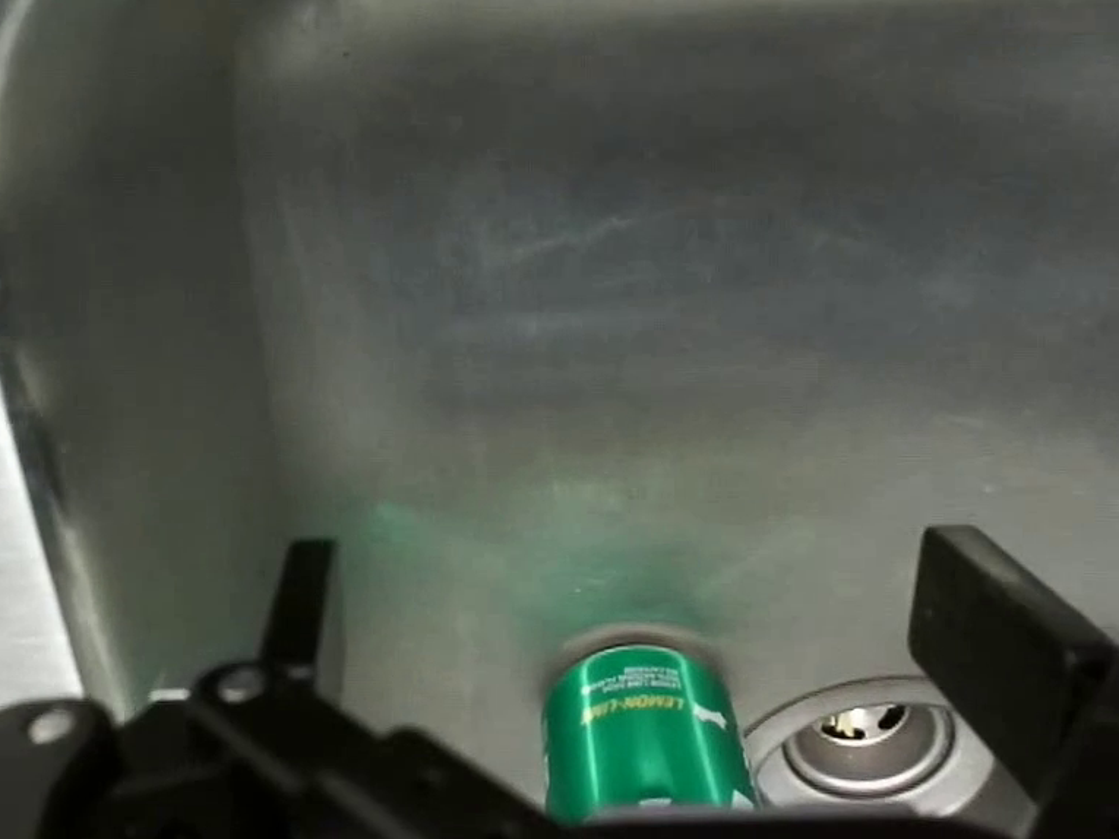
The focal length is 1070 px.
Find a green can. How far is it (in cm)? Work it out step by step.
Location: (641, 730)
Edges: (544, 729), (733, 713)
Apparent size = sqrt((733 - 544)**2 + (729 - 713)**2) = 190 px
Real size ~ 5.4 cm
Depth = focal length * real size / apparent size = 1070 * 5.4 / 190 = 30.4 cm
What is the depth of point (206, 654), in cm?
21.1
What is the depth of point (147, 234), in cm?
17.5
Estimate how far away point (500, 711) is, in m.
0.329
